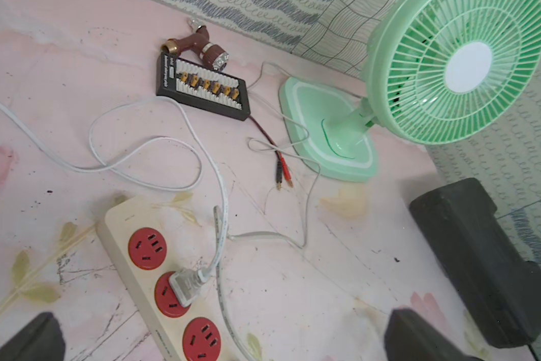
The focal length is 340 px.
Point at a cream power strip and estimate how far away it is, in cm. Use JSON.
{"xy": [189, 331], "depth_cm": 29.8}
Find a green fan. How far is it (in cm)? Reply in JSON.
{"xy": [457, 41], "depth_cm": 39.7}
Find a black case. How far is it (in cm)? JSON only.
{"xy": [511, 300], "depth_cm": 51.3}
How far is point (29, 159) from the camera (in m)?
0.34
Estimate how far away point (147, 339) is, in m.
0.31
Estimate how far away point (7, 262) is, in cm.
28.6
